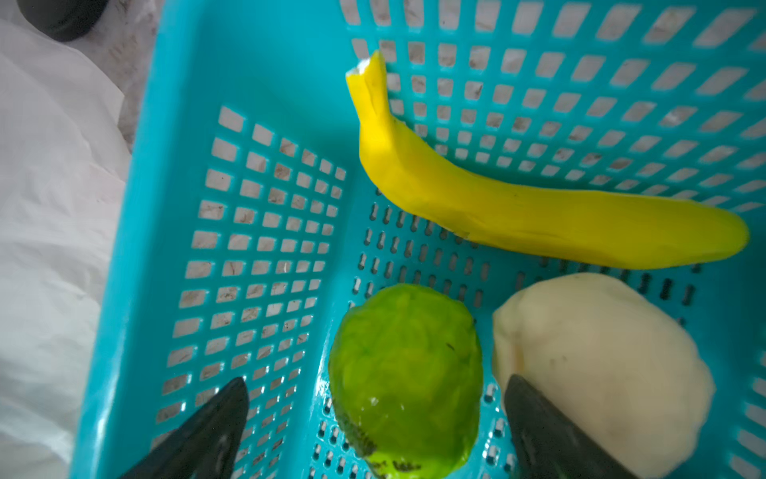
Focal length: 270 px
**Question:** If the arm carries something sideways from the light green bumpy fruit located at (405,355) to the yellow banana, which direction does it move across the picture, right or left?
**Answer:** right

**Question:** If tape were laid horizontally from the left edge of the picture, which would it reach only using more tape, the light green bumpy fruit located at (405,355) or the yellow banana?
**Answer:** the yellow banana

